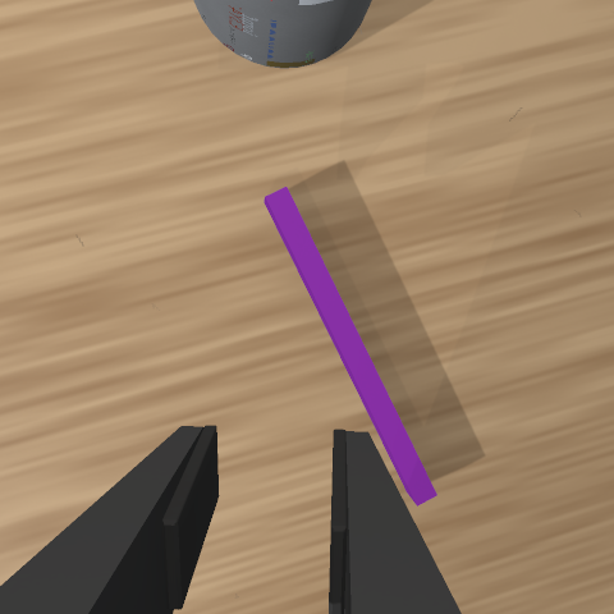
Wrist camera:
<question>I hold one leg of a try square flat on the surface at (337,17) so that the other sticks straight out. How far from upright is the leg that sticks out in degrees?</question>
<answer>90</answer>
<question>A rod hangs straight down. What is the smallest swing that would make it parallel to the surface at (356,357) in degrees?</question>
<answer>90</answer>
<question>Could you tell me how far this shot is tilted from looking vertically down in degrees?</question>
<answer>6</answer>
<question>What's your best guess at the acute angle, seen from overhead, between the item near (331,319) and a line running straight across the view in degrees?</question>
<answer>64</answer>
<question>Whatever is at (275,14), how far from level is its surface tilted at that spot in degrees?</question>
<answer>90</answer>
